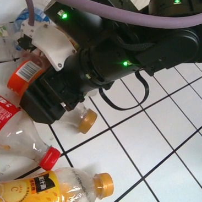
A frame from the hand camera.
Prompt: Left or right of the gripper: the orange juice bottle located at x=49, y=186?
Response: left

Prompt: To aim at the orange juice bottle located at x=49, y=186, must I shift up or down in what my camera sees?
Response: down

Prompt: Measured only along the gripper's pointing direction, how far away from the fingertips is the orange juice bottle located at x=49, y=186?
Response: 9.5 centimeters

